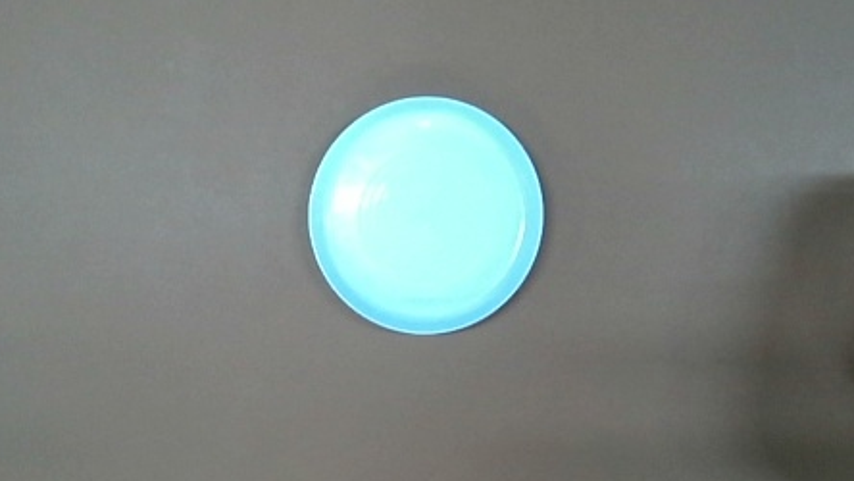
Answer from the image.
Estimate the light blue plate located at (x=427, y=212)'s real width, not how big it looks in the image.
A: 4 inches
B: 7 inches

B

